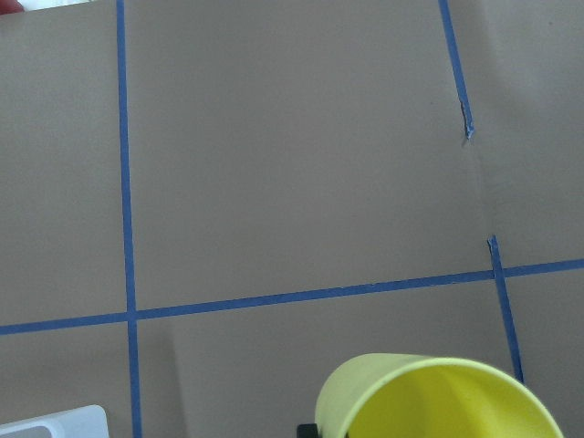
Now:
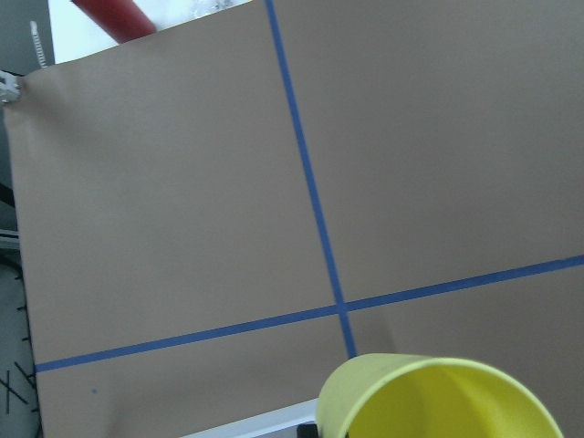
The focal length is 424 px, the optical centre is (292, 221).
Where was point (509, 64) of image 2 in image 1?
[327, 100]
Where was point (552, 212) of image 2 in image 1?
[342, 243]
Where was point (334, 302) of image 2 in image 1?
[125, 309]
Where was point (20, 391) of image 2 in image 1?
out of view
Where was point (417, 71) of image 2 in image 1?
[244, 93]
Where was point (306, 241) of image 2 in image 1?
[109, 244]
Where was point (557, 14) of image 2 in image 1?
[376, 60]
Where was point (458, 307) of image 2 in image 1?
[243, 326]
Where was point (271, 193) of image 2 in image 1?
[84, 192]
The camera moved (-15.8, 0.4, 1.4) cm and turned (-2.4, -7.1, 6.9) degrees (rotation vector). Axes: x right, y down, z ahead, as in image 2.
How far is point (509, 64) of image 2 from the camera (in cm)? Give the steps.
Match in image 1: (327, 100)
Lens distortion: small
Without the rotation = (327, 100) rotated by (2.4, 7.1, -6.9) degrees = (365, 72)
Disparity in x = 365 - 509 = -144 px
Pixels from centre = 365 - 292 = 73 px
Depth = (focal length · move right - pixels from centre · move ahead) / disparity = (424 · (-15.8) - 73 · 1.4) / (-144) = (-6699.2 - 102.2) / (-144) = -6801.4 / (-144) = 47.2 cm
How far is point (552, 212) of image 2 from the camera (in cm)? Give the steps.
Match in image 1: (342, 243)
Lens distortion: small
Without the rotation = (342, 243) rotated by (2.4, 7.1, -6.9) degrees = (397, 216)
Disparity in x = 397 - 552 = -155 px
Pixels from centre = 397 - 292 = 105 px
Depth = (focal length · move right - pixels from centre · move ahead) / disparity = (424 · (-15.8) - 105 · 1.4) / (-155) = (-6699.2 - 147) / (-155) = -6846.2 / (-155) = 44.2 cm
